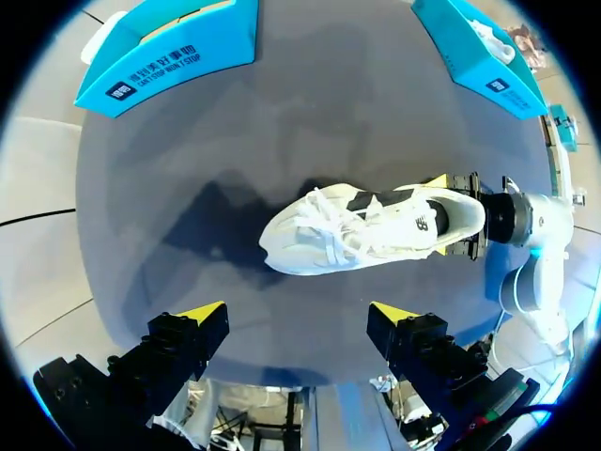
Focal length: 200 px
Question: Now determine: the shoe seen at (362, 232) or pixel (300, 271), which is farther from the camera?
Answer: Pixel (300, 271).

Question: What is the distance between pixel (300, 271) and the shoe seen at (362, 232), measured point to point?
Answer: Around 8.7 centimeters.

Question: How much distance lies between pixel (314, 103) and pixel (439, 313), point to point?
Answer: Around 45.1 centimeters.

